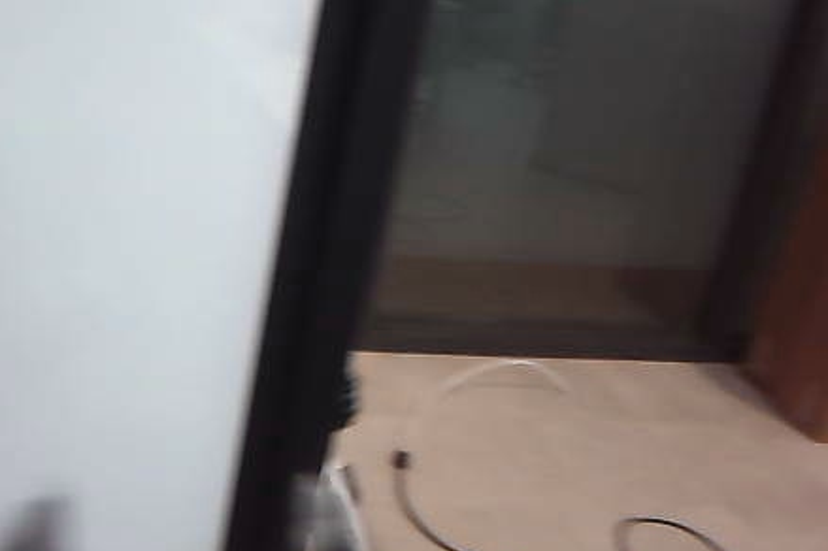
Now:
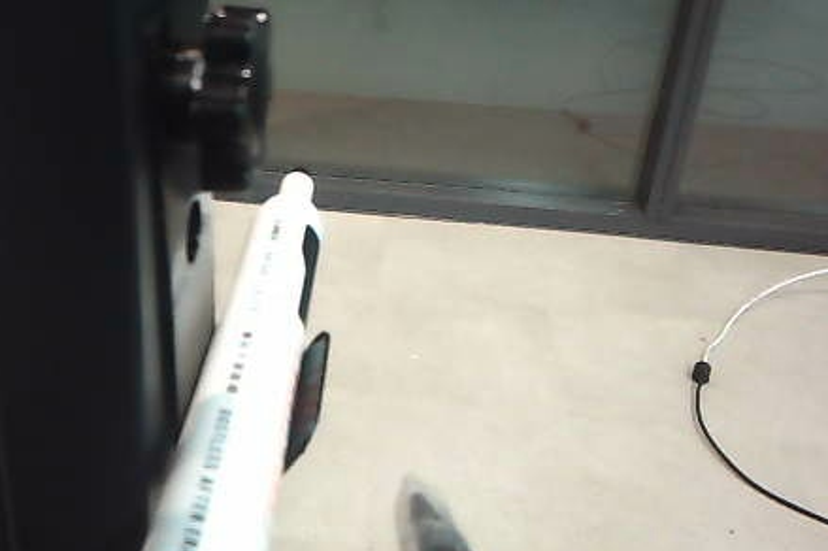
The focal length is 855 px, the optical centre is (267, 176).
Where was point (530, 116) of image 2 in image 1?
hidden
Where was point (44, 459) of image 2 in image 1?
[282, 523]
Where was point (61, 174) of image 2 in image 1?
[312, 435]
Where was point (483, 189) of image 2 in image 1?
hidden
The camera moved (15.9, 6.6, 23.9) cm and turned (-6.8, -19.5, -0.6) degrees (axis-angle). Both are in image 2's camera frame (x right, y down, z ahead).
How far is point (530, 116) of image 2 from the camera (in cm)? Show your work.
Same point in image 1: hidden, so can't triangulate
Depth ≈ 159.8 cm
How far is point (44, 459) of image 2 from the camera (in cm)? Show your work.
Same point in image 1: (282, 523)
Lens distortion: small
With the camera's turn undone = (282, 523) rotated by (6.8, 19.5, 0.6) degrees = (577, 429)
Disparity in x = 577 - 44 = 533 px
Pixels from centre = 577 - 267 = 310 px
Depth = (focal length × move right - pixels from centre × move ahead) / disparity = (855 × 15.9 - 310 × 23.9) / 533 = (13594.5 - 7409) / 533 = 6185.5 / 533 = 11.6 cm
